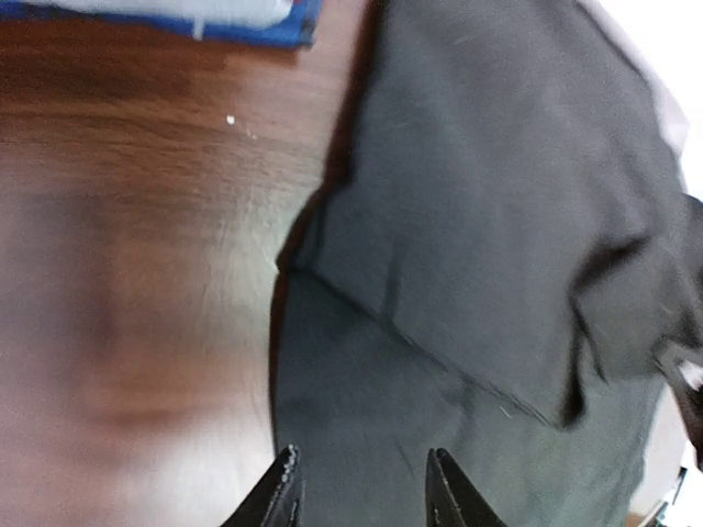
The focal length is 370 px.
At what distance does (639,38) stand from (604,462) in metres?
0.539

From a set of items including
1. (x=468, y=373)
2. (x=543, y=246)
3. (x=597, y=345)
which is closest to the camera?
(x=468, y=373)

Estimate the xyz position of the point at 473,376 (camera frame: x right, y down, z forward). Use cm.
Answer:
(5.6, 5.0, 17.3)

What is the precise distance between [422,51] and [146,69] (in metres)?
0.125

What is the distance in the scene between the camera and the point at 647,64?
1.118 ft

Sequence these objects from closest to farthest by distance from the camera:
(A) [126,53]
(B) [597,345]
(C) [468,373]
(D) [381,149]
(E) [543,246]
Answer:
1. (A) [126,53]
2. (D) [381,149]
3. (C) [468,373]
4. (E) [543,246]
5. (B) [597,345]

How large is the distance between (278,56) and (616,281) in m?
0.242

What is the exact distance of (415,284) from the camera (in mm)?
153

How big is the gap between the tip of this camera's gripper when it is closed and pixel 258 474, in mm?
60

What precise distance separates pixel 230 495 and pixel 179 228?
0.104m

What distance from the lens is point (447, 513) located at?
6.7 cm

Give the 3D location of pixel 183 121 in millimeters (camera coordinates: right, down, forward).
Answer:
(-63, -54, 113)

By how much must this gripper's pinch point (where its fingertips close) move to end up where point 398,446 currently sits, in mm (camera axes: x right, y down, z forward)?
(16, 25, 62)

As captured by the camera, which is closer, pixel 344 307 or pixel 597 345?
pixel 344 307

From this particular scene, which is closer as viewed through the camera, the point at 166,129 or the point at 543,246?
the point at 166,129

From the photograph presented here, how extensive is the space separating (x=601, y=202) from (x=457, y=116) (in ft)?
0.479

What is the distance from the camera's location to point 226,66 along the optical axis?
0.119m

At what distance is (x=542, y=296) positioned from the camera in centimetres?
19.5

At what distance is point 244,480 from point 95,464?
59 mm

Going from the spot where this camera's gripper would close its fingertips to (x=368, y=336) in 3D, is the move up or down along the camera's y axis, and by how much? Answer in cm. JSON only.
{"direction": "up", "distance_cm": 2.8}

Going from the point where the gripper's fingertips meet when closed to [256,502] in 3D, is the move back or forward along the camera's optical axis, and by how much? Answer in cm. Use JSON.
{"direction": "back", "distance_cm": 2.9}

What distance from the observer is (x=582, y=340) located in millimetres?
223

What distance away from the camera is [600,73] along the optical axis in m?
0.244

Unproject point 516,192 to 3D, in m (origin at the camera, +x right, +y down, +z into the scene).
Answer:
(0.083, -0.044, 0.182)

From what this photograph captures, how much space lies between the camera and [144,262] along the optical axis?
0.109m

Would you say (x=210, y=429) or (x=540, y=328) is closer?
(x=210, y=429)

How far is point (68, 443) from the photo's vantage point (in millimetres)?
94
